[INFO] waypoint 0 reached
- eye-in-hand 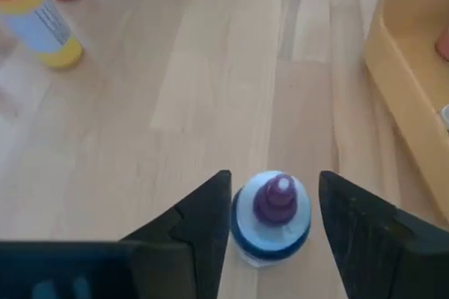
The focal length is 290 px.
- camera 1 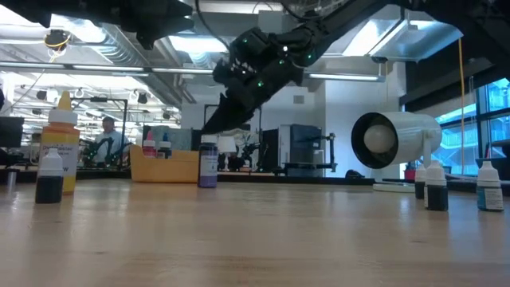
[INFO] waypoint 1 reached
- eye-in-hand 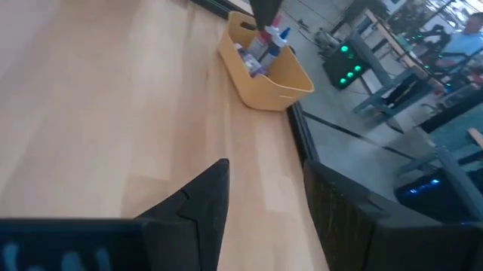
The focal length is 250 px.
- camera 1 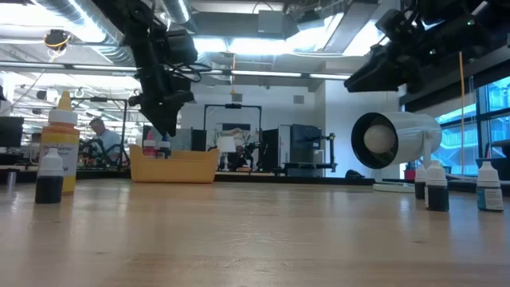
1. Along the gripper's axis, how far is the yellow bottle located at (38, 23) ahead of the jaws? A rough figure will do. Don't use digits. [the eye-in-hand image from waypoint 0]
Twelve centimetres.
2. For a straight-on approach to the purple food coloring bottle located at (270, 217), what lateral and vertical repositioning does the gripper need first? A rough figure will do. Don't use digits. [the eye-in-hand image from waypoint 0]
Left zero centimetres, down one centimetre.
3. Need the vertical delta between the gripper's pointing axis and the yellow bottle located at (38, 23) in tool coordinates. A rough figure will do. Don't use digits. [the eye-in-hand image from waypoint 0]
Up six centimetres.
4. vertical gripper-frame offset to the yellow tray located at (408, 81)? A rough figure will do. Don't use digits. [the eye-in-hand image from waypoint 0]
Up three centimetres.
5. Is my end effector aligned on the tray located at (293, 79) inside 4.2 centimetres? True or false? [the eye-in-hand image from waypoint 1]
False.
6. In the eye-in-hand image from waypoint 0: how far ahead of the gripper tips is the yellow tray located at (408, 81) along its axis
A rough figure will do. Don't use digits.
Nine centimetres.
